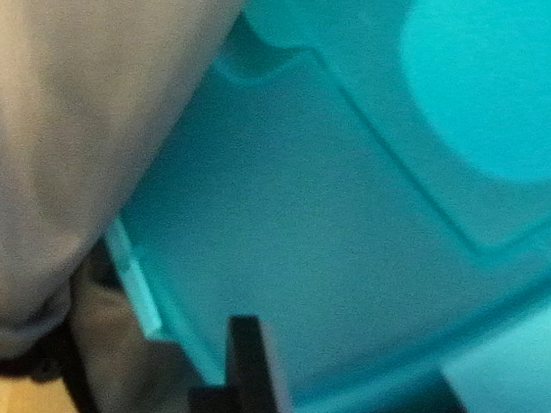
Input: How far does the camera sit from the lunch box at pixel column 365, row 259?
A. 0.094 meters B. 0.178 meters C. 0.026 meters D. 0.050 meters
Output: B. 0.178 meters
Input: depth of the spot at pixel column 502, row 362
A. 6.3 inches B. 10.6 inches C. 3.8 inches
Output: A. 6.3 inches
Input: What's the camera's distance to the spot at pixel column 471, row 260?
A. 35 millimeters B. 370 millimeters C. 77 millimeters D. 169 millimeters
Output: D. 169 millimeters
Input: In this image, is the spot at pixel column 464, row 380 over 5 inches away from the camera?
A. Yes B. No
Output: A. Yes
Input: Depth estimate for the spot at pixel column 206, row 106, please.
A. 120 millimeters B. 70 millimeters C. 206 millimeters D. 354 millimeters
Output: C. 206 millimeters
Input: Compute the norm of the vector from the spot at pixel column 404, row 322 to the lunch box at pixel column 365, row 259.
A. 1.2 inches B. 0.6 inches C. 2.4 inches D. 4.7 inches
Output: B. 0.6 inches
